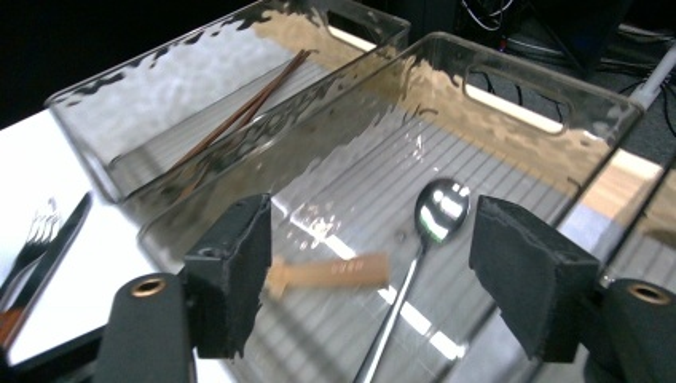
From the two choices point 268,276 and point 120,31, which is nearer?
point 268,276

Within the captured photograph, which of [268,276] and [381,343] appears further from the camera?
[268,276]

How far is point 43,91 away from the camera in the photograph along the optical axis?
68.0cm

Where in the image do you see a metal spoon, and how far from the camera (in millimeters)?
(415, 256), 238 millimeters

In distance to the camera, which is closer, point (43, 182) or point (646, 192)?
point (646, 192)

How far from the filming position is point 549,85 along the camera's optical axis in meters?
0.23

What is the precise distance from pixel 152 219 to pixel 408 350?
162 mm

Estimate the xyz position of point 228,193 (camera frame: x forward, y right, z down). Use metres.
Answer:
(0.213, -0.067, 0.002)

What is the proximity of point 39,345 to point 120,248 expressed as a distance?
0.250 ft

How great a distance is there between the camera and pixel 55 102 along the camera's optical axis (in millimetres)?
273

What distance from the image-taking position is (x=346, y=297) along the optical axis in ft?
0.74

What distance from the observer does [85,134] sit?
30.0 centimetres

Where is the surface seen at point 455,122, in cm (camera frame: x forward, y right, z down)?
(30.8, 10.4, -6.2)

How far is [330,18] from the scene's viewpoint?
38.5 cm

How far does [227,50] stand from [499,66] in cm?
25.6

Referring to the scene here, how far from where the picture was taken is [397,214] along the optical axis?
0.26 meters

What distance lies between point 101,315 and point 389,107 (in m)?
0.26

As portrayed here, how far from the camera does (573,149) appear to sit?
244mm
